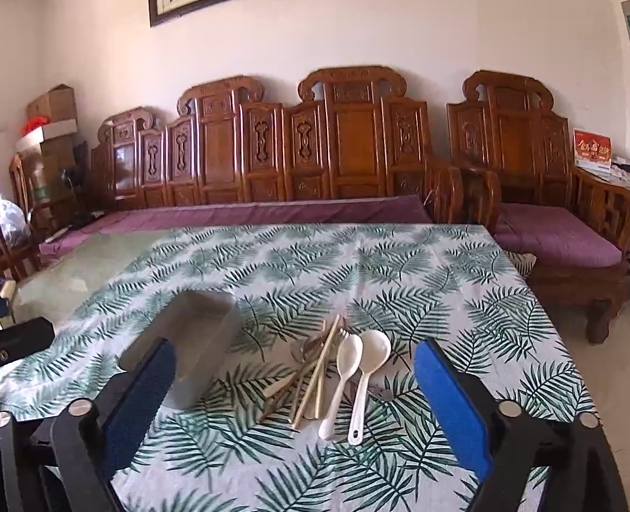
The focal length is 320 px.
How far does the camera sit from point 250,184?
1538 mm

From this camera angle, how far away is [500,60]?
3.741 feet

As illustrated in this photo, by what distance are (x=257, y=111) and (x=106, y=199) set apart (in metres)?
1.19

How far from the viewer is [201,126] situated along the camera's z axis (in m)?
1.52

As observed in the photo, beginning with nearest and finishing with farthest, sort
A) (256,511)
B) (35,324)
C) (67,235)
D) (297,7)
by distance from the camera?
(35,324)
(256,511)
(297,7)
(67,235)

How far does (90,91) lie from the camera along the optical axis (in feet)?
5.09

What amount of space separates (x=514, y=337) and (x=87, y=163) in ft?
7.93

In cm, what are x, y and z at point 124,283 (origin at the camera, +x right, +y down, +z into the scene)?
(-45.5, 6.6, 65.9)

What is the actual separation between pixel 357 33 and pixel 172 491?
1693mm

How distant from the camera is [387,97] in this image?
130.8 centimetres

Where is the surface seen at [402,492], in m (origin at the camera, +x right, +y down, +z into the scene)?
(0.090, 0.231, 0.238)

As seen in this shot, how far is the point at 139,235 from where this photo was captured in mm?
938

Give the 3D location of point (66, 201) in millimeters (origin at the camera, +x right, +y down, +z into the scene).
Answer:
(-1563, -347, 1526)

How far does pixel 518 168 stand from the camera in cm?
125.0

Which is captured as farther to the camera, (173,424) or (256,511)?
(173,424)

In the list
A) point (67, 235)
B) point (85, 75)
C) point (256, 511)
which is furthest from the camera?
point (85, 75)

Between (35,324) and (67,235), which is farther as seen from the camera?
(67,235)

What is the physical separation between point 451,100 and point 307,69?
71.4 centimetres

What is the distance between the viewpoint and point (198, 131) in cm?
152.8

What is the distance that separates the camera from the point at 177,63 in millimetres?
1426

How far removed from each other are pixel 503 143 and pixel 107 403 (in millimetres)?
1622

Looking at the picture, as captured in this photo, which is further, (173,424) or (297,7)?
(297,7)

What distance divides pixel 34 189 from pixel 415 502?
2.37 metres
